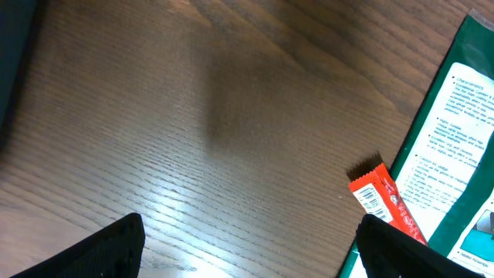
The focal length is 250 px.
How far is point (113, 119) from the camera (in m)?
0.190
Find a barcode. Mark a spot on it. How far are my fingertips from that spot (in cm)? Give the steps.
Where the fingertips would meet: at (246, 228), depth ~ 9.5 cm
Barcode: at (367, 196), depth ~ 19.2 cm
Forward = object depth - fingertip depth = 19.2 - 9.5 = 9.7 cm
Right of the fingertips ~ 9.2 cm
Down from the fingertips ~ 1.0 cm
Total distance = sqrt(forward**2 + right**2 + down**2) = sqrt(9.7**2 + 9.2**2 + 1.0**2) = 13.4 cm
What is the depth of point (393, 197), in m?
0.194
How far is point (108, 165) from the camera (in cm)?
19.3
